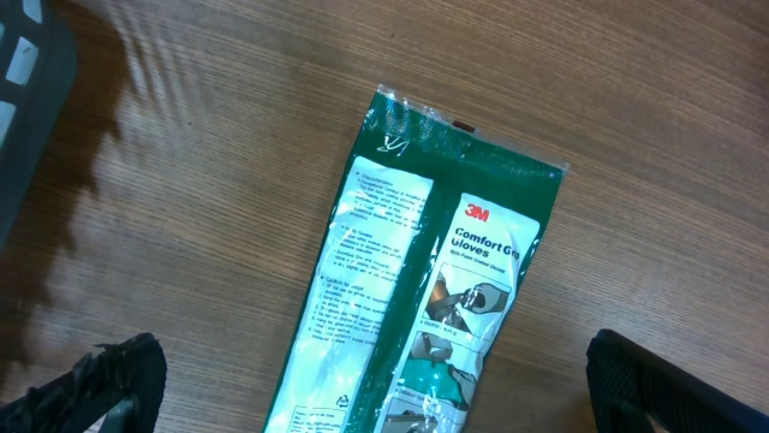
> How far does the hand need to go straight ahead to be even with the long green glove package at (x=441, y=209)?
153mm from the fingertips.
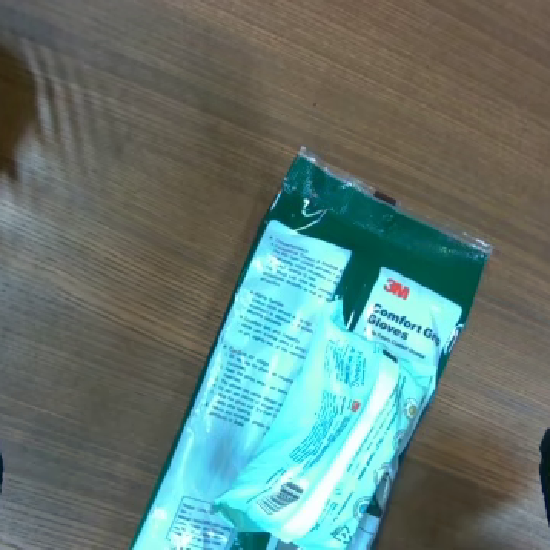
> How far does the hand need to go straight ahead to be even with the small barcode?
96mm from the fingertips.
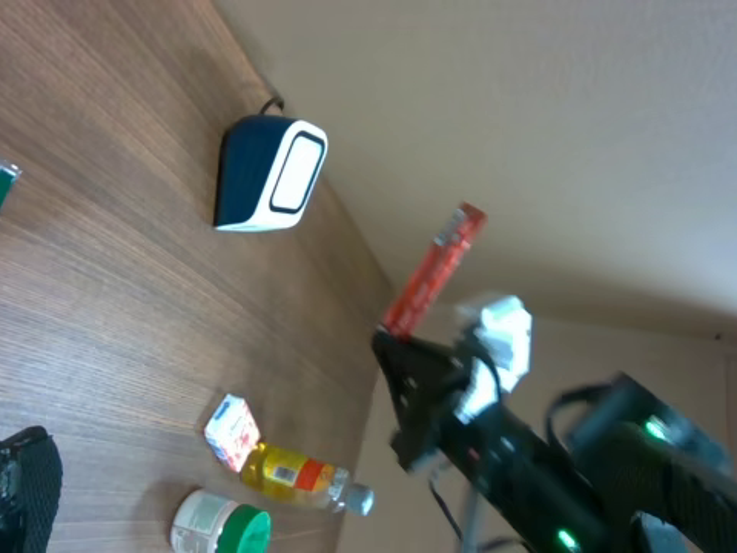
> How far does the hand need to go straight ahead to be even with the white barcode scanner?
398mm from the fingertips.
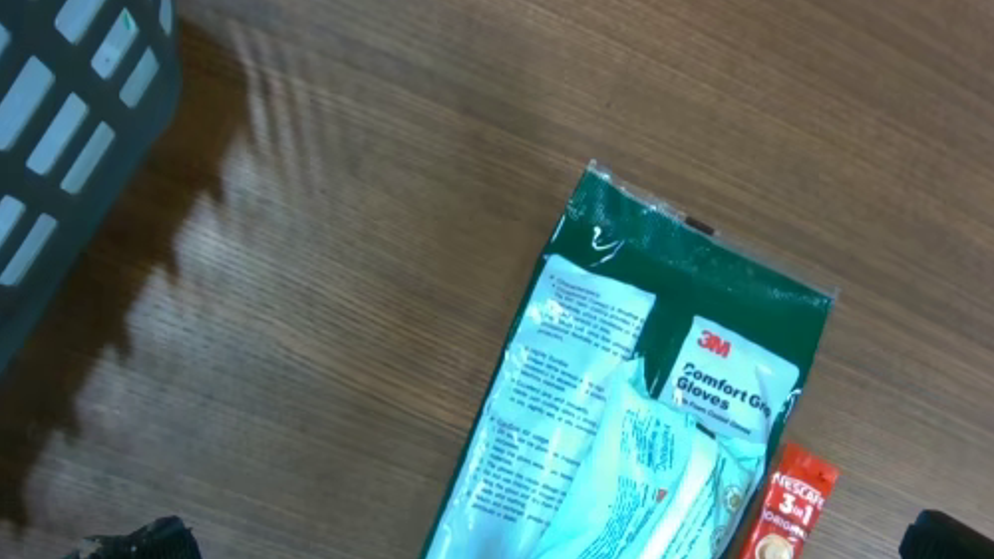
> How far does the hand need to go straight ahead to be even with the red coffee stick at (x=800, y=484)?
168mm from the fingertips.
